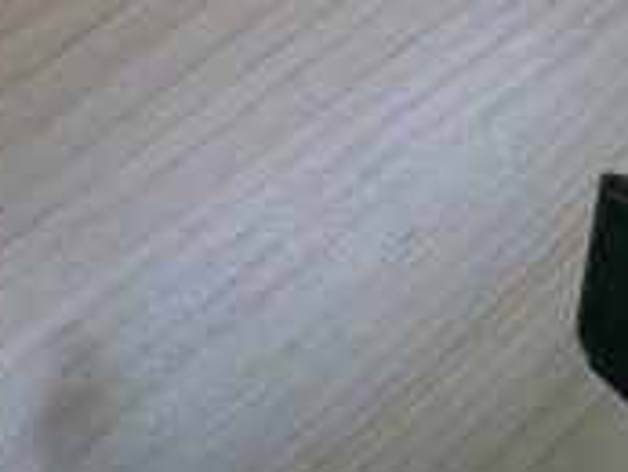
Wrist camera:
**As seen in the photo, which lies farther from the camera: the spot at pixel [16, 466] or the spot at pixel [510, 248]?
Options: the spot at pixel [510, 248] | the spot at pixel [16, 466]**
the spot at pixel [510, 248]

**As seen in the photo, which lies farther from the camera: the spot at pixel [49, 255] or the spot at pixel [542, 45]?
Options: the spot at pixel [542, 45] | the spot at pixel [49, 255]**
the spot at pixel [542, 45]

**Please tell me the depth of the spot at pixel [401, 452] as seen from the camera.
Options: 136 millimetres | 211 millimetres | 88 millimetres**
136 millimetres

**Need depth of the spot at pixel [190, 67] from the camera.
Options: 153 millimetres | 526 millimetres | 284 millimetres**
153 millimetres

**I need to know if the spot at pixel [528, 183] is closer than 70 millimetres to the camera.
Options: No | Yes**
No

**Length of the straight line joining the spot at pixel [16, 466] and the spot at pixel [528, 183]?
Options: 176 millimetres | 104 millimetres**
104 millimetres

